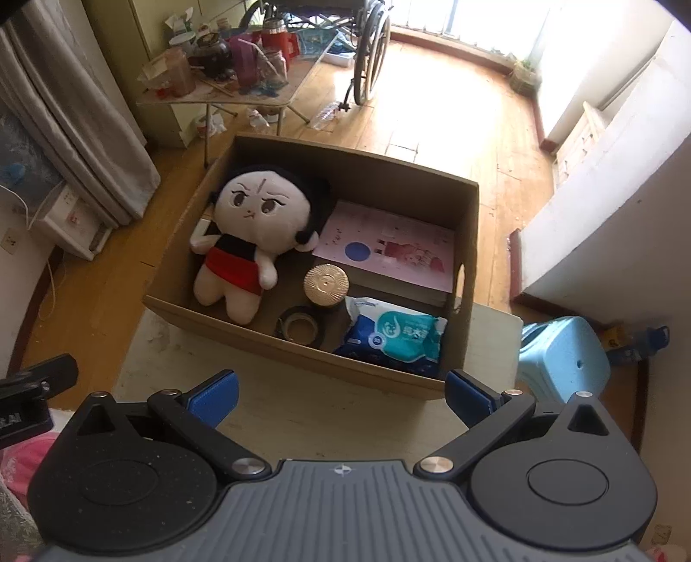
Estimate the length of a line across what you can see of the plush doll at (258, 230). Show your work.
Real size ≈ 19.1 cm
Edges: (220, 300), (291, 173)
Apparent size = √((291 − 220)² + (300 − 173)²) = 145 px
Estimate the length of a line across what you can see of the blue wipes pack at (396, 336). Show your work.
Real size ≈ 11.5 cm
Edges: (350, 325), (440, 348)
Apparent size = √((440 − 350)² + (348 − 325)²) = 93 px
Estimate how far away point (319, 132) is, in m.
1.265
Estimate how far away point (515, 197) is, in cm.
120.8
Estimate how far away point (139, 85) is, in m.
0.875
